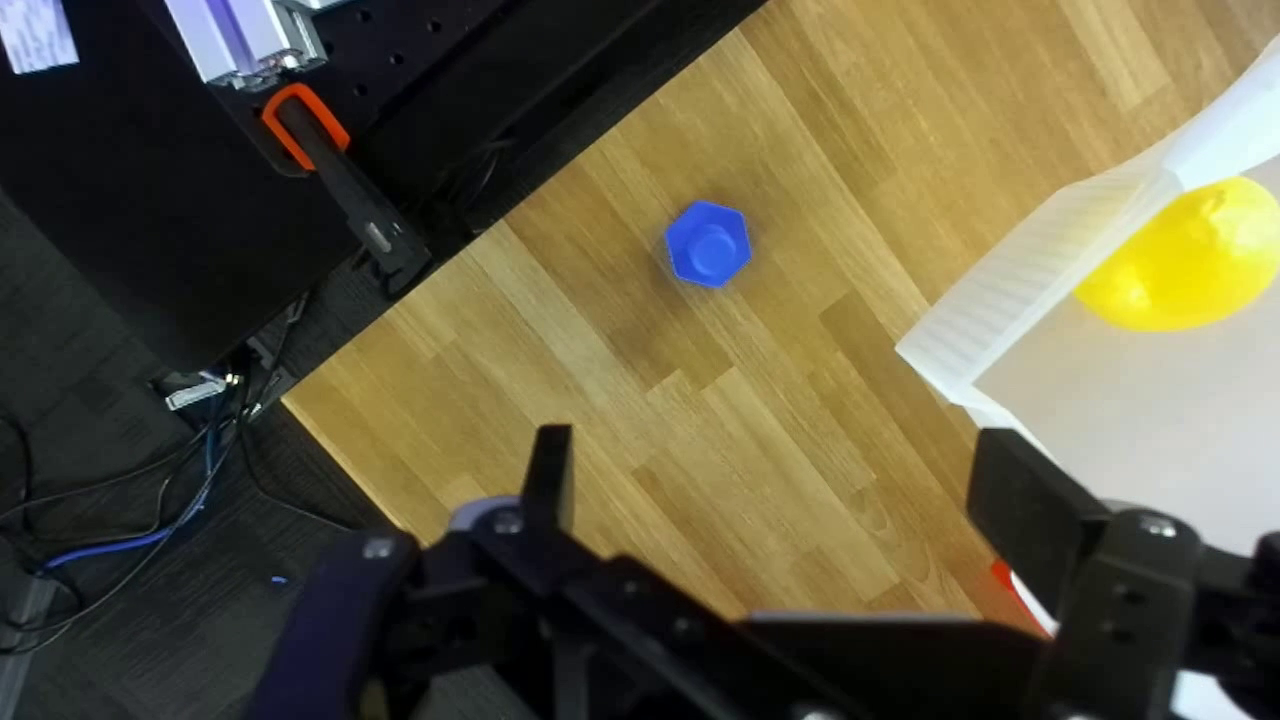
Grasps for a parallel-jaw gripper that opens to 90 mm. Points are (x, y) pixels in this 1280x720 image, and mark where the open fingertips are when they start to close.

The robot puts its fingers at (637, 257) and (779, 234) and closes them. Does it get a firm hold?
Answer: Yes

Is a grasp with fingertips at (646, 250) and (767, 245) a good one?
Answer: Yes

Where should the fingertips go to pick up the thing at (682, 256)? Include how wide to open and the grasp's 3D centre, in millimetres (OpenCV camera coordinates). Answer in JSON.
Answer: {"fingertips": [[652, 266], [763, 219]], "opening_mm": 68, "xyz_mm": [38, -68, 418]}

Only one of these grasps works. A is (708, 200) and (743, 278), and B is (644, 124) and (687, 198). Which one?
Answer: A

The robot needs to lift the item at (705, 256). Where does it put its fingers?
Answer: [[673, 265], [748, 230]]

